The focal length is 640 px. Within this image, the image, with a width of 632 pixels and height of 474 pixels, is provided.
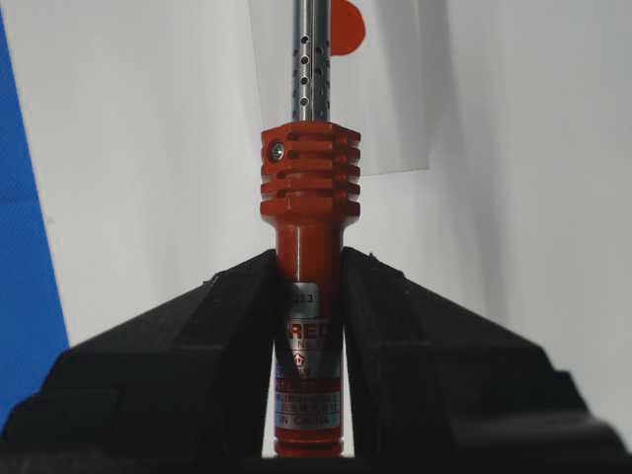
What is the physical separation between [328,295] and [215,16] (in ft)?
0.396

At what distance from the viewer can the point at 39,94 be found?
225mm

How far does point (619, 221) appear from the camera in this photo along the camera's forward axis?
233 millimetres

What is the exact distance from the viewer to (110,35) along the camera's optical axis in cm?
22.1

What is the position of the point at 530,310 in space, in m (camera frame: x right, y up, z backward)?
(0.081, -0.024, -0.239)

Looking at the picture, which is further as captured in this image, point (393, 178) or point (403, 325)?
point (393, 178)

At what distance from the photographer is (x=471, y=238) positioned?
0.234 meters

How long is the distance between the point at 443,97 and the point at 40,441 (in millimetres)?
189

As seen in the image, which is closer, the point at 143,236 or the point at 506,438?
the point at 506,438

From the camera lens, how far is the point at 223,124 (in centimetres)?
22.7

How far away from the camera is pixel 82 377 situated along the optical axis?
0.078 meters

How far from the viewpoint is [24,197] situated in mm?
238

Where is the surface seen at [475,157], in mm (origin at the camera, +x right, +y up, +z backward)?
(58, 32, -229)

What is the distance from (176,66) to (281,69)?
4.1cm

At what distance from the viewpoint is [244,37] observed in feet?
0.727

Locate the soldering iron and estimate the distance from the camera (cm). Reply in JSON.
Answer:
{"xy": [307, 188], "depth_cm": 14.7}

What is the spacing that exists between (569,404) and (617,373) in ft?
0.634

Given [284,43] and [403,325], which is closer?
[403,325]
